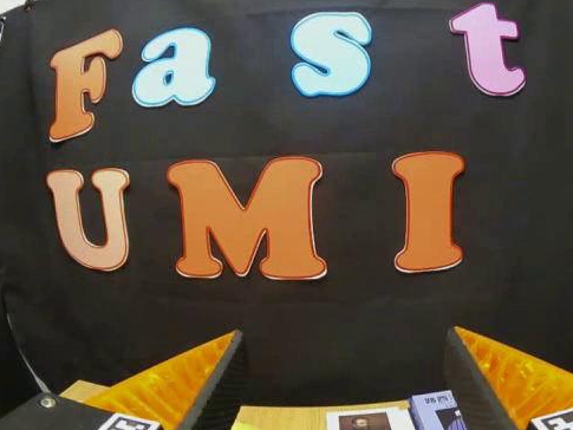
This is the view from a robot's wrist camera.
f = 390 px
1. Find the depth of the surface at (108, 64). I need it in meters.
0.925 m.
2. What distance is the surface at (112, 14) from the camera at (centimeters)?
91.9 cm.
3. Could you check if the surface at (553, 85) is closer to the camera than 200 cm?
Yes.
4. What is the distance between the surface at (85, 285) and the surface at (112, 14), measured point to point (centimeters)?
88.4 cm.
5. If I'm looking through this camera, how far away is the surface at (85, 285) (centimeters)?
97.5 cm.
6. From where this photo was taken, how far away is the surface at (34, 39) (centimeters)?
98.4 cm.
